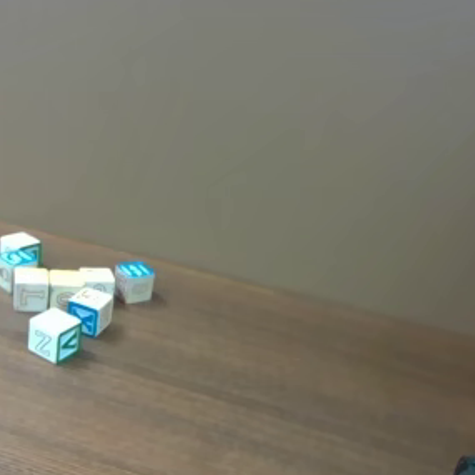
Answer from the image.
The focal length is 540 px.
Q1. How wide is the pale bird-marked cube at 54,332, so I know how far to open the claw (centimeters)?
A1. 4.1 cm

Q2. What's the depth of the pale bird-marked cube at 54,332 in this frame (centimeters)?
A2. 42.1 cm

